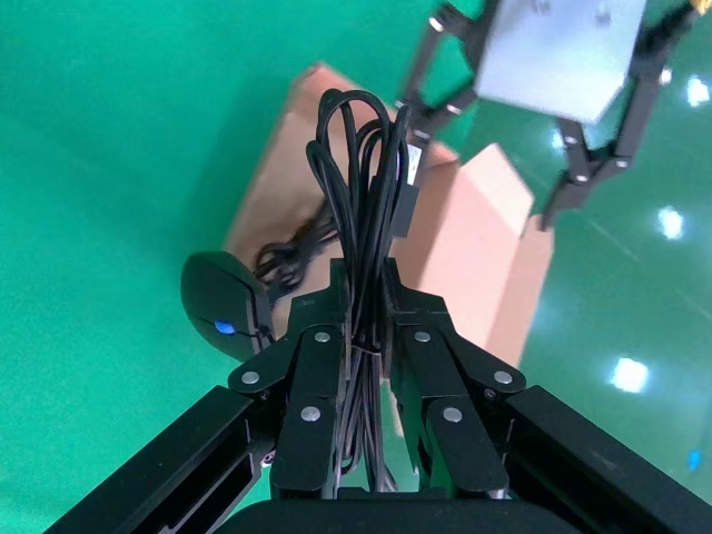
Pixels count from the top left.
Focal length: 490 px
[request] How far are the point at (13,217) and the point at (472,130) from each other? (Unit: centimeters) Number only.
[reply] 48.5
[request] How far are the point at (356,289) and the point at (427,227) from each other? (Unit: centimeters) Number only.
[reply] 37.1
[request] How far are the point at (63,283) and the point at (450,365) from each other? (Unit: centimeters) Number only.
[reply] 34.7
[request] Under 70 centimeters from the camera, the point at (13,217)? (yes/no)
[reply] Yes
